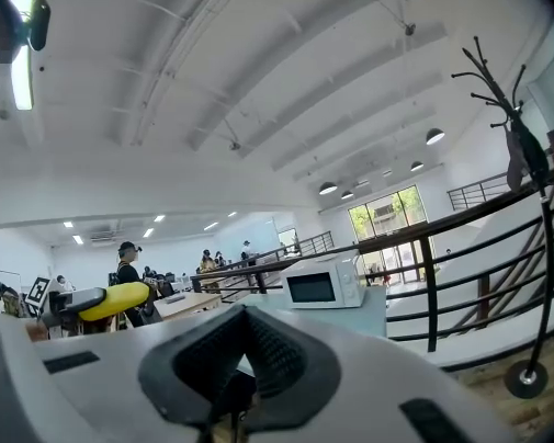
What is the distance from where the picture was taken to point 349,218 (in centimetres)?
738.9

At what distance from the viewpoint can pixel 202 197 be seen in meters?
3.044

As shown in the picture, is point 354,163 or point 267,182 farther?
point 354,163

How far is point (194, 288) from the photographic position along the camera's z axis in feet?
7.680

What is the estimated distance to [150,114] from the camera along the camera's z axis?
1.651m

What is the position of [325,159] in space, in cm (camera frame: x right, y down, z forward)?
(178.0, -221.5, 581.1)

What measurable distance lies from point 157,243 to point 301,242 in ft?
18.404

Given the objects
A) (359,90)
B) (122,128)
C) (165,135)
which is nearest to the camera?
(122,128)

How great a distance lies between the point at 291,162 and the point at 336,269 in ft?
15.739

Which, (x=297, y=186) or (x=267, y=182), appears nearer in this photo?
(x=267, y=182)

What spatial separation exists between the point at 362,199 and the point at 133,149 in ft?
25.952

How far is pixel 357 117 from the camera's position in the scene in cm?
388.9

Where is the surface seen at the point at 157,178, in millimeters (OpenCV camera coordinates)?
(-2079, -783, 2399)

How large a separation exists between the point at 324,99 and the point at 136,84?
128.30 inches

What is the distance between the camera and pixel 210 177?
3.361m

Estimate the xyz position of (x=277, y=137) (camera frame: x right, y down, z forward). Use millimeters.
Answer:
(48, -2158, 4032)

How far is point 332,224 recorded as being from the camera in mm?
7226

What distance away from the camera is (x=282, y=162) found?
520.5cm

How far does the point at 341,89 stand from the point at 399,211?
5854mm

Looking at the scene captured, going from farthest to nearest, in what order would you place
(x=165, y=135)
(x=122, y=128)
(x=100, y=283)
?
(x=100, y=283) → (x=165, y=135) → (x=122, y=128)

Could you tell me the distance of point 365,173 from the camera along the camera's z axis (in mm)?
6630

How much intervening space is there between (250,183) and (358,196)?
500.4 centimetres

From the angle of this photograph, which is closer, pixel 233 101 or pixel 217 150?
pixel 233 101
